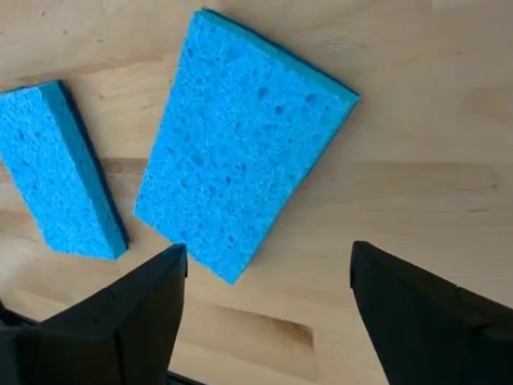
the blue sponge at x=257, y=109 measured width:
5.8 cm
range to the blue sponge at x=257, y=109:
12.0 cm
